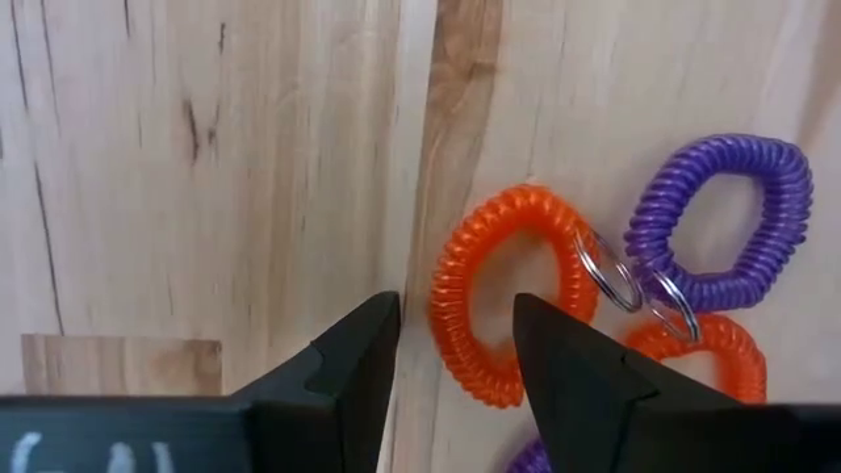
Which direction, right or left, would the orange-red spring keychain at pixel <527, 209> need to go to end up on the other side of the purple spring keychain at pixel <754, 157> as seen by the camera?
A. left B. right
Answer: B
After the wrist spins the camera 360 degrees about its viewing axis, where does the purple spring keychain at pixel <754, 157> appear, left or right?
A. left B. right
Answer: B
